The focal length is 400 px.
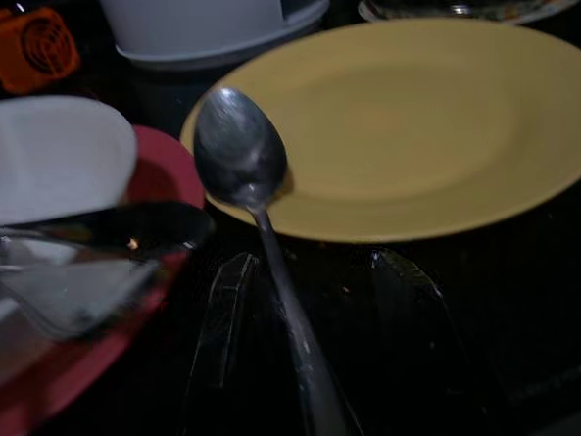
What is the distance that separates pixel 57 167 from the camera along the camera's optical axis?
0.191m

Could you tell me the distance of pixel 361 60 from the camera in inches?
11.47

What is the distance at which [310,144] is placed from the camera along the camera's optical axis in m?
0.224

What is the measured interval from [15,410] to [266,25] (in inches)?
13.48

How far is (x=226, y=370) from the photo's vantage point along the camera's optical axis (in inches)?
2.55

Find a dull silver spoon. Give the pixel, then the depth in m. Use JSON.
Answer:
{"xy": [239, 160], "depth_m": 0.170}

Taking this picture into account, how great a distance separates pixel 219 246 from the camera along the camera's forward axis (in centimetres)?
17.1

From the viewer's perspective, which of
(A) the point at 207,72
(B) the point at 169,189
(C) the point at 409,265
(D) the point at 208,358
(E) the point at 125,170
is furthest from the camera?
(A) the point at 207,72

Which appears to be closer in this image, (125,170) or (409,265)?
(409,265)

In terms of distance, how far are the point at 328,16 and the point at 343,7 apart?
19 mm

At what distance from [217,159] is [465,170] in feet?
0.367

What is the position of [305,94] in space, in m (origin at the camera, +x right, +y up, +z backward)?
(0.010, 0.085, -0.275)

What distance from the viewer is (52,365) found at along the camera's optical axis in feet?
0.388

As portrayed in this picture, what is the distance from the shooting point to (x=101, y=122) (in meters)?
0.171

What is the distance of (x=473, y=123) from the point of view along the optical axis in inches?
8.26

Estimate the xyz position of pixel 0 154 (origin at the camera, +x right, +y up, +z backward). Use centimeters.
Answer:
(-14.3, 3.1, -19.4)

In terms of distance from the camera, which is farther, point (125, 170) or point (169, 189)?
point (169, 189)

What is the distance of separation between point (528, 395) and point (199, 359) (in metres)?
0.101
